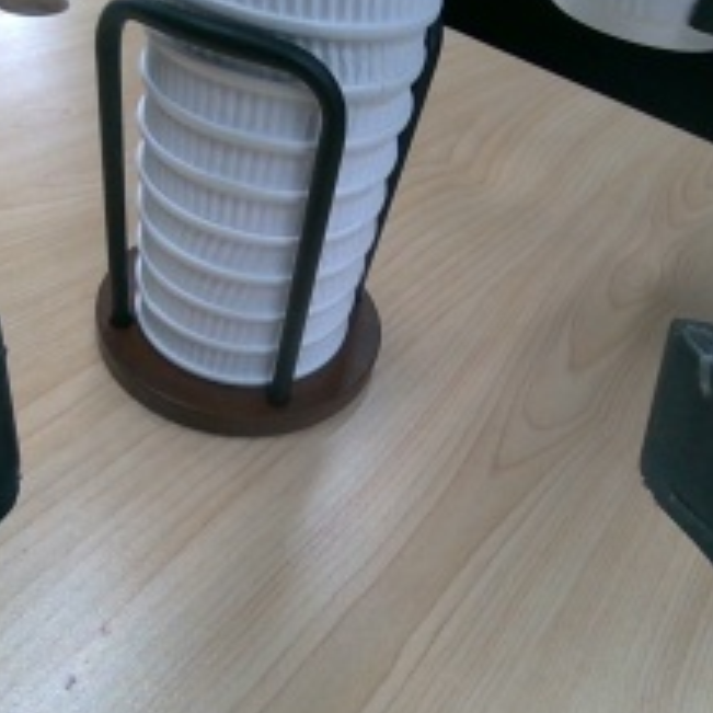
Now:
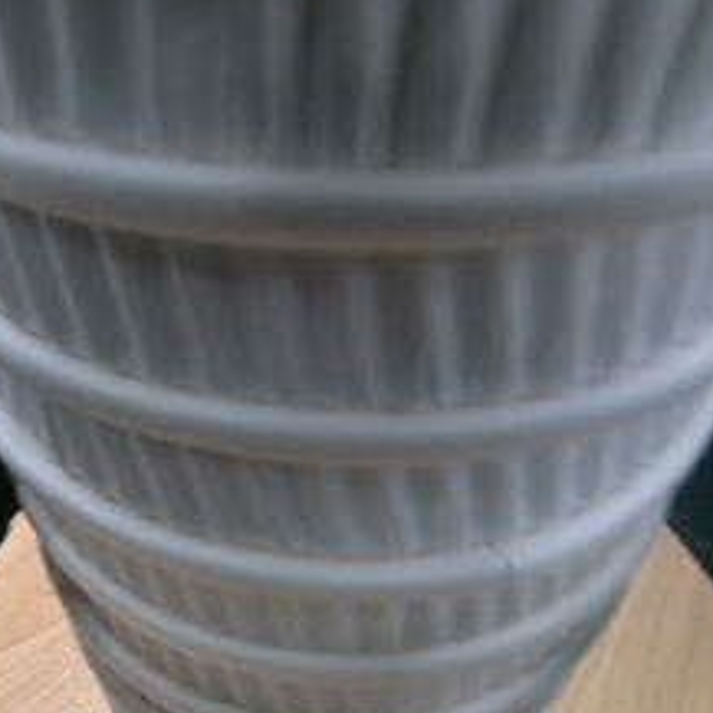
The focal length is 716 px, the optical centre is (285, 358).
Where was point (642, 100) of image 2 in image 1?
out of view
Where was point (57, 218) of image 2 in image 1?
out of view
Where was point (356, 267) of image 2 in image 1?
out of view
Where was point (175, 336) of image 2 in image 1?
out of view
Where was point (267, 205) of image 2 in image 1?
out of view
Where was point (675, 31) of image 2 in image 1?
out of view
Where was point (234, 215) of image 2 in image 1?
out of view
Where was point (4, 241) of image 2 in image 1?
out of view
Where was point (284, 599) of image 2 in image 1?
out of view
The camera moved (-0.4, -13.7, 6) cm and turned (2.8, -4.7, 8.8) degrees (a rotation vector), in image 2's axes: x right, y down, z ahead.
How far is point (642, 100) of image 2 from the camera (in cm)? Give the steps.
In image 1: out of view, so can't triangulate
Depth by eye ~ 3.2 cm
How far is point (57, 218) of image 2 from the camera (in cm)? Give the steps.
In image 1: out of view, so can't triangulate
Depth by eye ~ 3.8 cm
